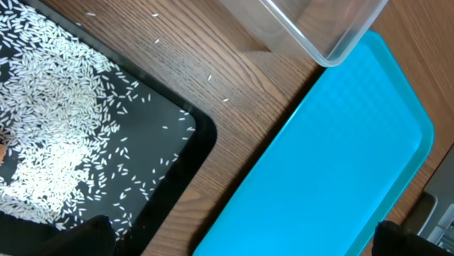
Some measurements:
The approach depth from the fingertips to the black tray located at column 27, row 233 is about 11 centimetres.
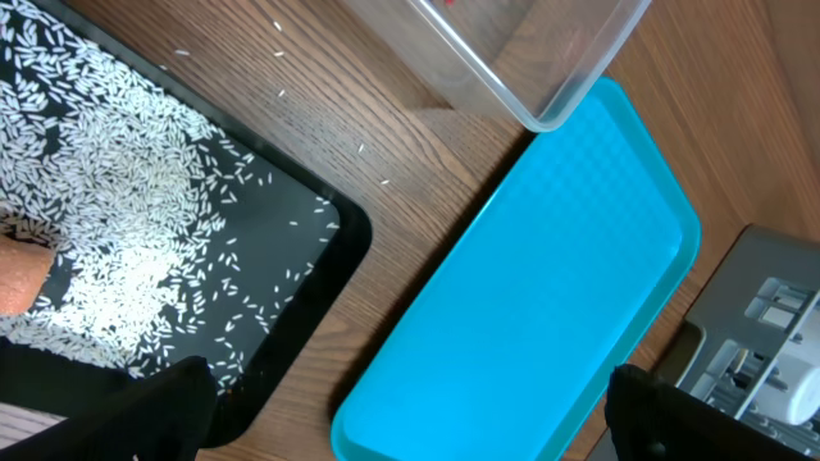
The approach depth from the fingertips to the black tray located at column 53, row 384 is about 10 centimetres.
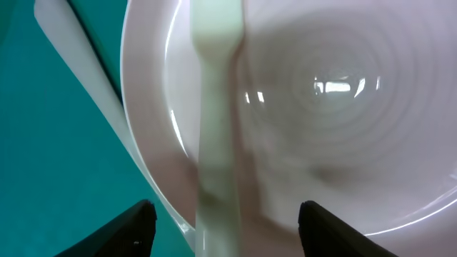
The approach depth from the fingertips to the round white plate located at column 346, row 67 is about 3 centimetres.
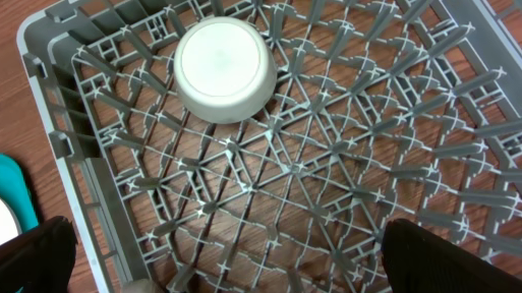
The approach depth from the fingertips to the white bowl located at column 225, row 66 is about 25 centimetres.
